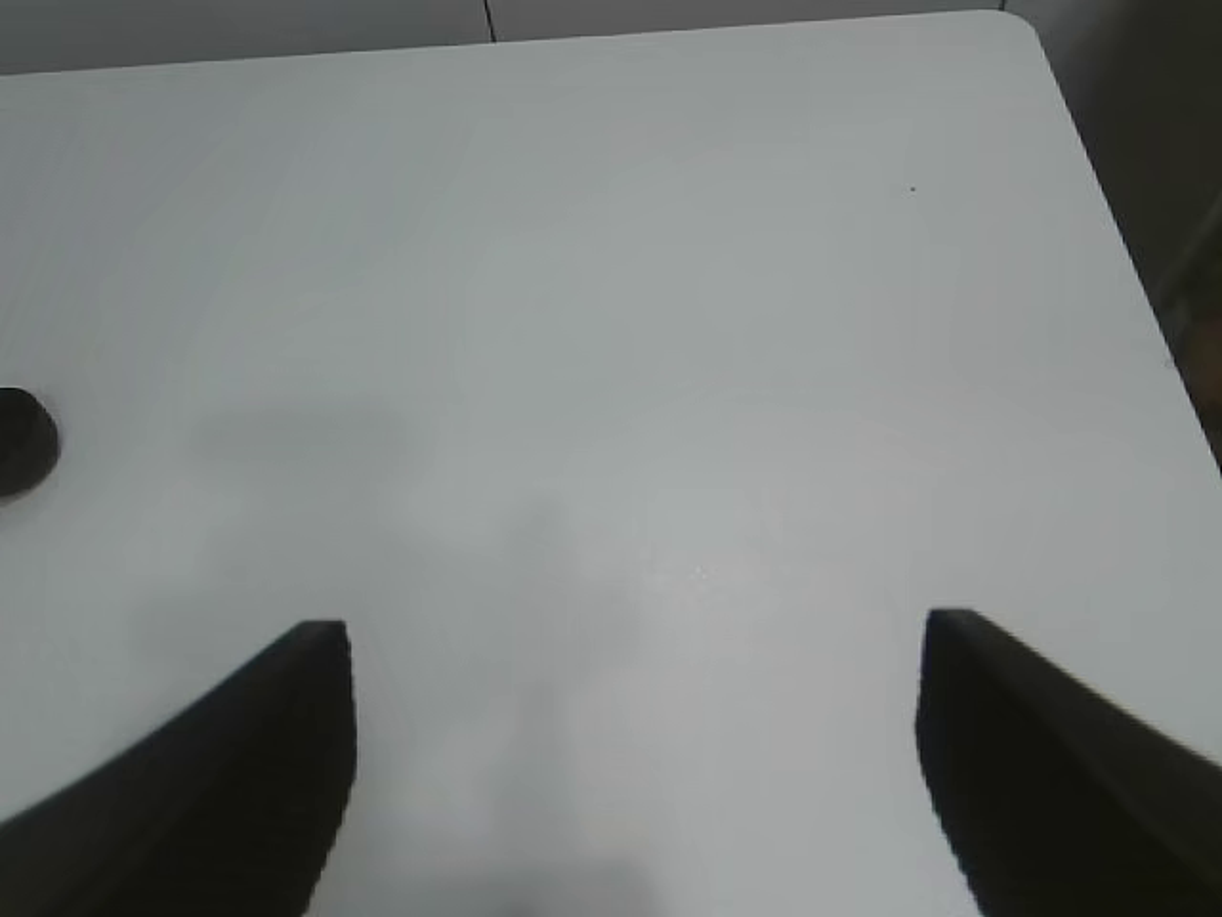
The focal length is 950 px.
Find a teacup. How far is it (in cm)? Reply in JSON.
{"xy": [21, 438], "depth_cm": 40.6}
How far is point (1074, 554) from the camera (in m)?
0.389
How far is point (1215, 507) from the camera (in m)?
0.401
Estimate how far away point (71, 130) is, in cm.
56.9
